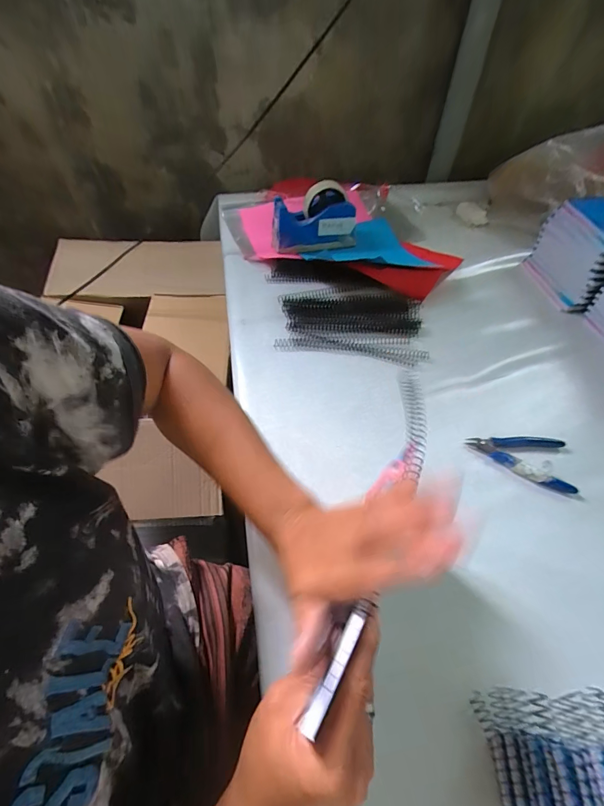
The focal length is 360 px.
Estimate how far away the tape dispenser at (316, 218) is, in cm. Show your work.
Opposite edges: (273, 217), (355, 217)
Physical size ≈ 16.4 cm
Apparent size = 355 - 273 = 82 px
Depth = focal length * physical size / apparent size = 360 * 16.4 / 82 = 72.0 cm
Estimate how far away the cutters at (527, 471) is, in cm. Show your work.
Opposite edges: (466, 446), (576, 487)
Physical size ≈ 14.6 cm
Apparent size = sqrt((576 - 466)^2 + (487 - 446)^2) = 117 px
Depth = focal length * physical size / apparent size = 360 * 14.6 / 117 = 44.9 cm
